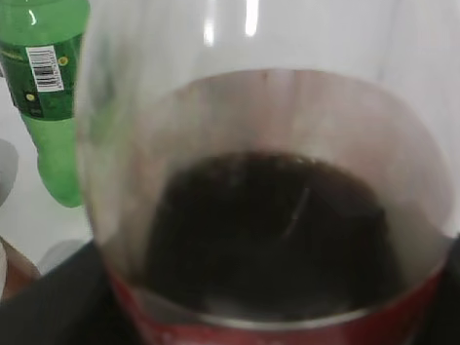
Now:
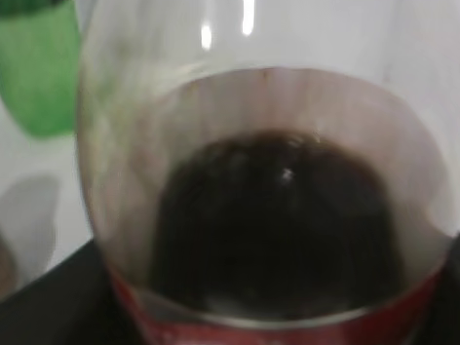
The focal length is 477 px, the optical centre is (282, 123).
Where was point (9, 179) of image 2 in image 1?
[49, 244]
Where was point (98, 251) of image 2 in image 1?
on the gripper
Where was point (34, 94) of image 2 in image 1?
[69, 169]
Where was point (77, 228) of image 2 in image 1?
hidden
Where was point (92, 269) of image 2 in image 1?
on the gripper
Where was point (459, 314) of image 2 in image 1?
on the gripper
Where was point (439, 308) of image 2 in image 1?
on the gripper
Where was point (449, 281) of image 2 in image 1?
on the gripper
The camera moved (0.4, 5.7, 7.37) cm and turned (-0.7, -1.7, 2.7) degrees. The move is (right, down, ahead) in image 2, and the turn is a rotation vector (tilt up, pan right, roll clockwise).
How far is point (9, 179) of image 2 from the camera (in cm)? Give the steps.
Same point in image 1: (49, 244)
Lens distortion: small
Without the rotation = (49, 244) rotated by (0.7, 1.7, -2.7) degrees = (73, 247)
Shift in y = 247 − 179 = 68 px
Pixels from centre = 247 − 123 = 124 px
Depth = (focal length × move down − pixels from centre × move ahead) ÷ shift = (477 × 5.7 − 124 × 7.37) ÷ 68 = (2718.9 − 913.88) ÷ 68 = 1805.02 ÷ 68 = 26.5 cm
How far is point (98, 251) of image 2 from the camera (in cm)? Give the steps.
Same point in image 1: it moves with the camera, so can't triangulate
Depth ≈ 9.0 cm
